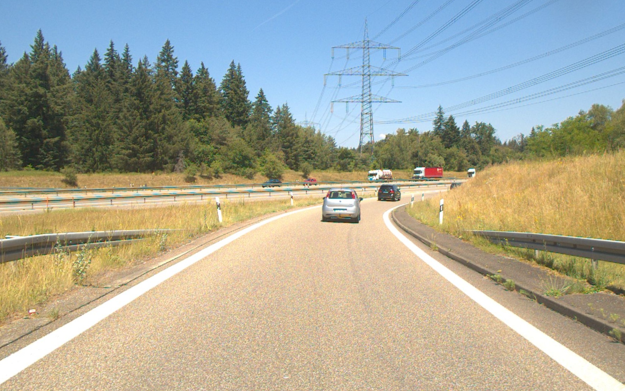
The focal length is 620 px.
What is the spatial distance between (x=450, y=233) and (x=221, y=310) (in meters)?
13.0

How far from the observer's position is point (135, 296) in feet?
28.3

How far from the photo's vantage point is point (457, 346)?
245 inches

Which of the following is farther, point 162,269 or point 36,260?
point 162,269

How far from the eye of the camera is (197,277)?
10.5m

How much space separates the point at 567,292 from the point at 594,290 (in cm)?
36

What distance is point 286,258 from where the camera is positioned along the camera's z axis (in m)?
13.4

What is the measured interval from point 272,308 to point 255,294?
1162mm

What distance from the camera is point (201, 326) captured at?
6932mm

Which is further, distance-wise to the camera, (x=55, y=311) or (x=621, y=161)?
(x=621, y=161)

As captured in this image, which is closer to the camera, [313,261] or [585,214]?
[313,261]

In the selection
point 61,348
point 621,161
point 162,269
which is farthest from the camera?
point 621,161

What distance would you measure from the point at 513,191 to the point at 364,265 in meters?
16.1

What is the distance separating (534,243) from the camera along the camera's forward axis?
12.1 m

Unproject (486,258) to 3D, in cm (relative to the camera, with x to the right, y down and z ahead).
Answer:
(367, 128, 1302)

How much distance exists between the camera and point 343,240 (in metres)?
18.5

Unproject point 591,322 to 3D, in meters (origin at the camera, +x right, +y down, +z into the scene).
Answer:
(3.32, 1.44, 7.32)

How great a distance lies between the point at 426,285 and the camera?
10.2 metres

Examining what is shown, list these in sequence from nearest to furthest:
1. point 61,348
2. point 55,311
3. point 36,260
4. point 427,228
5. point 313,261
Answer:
point 61,348, point 55,311, point 36,260, point 313,261, point 427,228

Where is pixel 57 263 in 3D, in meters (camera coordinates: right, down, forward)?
(-3.80, 0.97, 9.32)

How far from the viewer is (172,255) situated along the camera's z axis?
547 inches

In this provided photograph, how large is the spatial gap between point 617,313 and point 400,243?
11.0 m

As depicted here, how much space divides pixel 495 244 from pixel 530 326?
7.52 metres
